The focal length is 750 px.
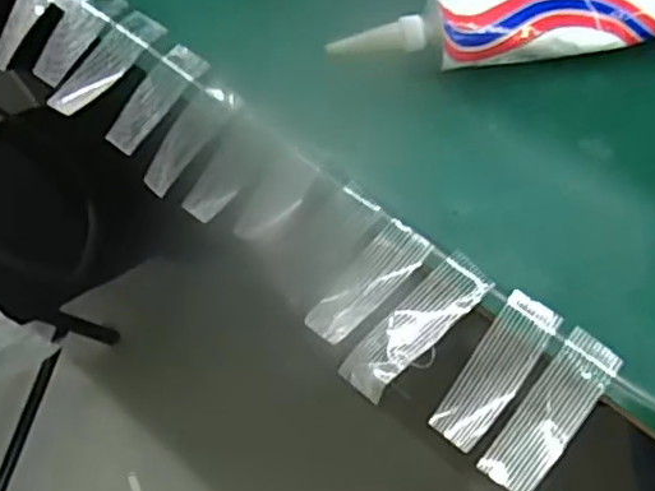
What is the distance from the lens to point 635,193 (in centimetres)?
27.6

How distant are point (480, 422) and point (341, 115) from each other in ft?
0.451

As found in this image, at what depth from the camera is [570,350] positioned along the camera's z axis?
252mm

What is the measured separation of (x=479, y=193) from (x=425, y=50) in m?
0.066

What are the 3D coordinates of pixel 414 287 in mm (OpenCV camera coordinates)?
(32, 16, 273)

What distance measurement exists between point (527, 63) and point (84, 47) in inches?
7.75

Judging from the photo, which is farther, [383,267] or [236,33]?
[236,33]

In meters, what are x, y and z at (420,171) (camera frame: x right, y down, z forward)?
(0.037, -0.029, 0.293)

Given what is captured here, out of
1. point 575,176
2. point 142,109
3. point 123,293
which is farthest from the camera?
point 123,293

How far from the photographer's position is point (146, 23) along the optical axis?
0.349 m

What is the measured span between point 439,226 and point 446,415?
0.233 feet

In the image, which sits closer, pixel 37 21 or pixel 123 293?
pixel 37 21

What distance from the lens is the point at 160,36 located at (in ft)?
1.141

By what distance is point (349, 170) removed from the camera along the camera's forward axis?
30.1cm

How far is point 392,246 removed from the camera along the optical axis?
0.922ft

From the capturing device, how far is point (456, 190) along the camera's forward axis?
0.286 meters

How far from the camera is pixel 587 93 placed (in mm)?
300

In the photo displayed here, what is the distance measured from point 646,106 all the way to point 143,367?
95.8cm

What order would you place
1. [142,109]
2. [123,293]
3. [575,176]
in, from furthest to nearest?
1. [123,293]
2. [142,109]
3. [575,176]

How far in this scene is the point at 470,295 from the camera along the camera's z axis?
10.54 inches

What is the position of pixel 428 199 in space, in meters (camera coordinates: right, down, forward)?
(0.039, -0.018, 0.287)

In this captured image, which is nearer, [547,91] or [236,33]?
[547,91]

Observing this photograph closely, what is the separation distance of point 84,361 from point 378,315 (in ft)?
3.070
